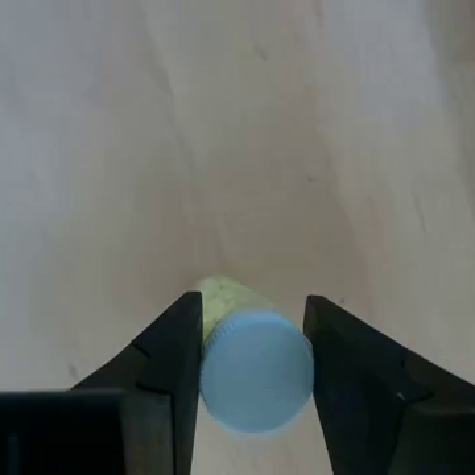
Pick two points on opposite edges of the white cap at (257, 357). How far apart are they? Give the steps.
Real span ≈ 2.6 cm
Edge pixels: (257, 310), (257, 433)
Span in the image = 433 - 310 = 123 px
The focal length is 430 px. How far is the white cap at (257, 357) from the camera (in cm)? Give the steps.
Depth = focal length · real span / span in the image = 430 · 2.6 / 123 = 9.1 cm
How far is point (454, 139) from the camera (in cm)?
15.7
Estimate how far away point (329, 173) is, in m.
0.154
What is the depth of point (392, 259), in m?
0.161
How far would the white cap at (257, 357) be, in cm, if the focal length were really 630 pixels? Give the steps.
Depth = focal length · real span / span in the image = 630 · 2.6 / 123 = 13.3 cm
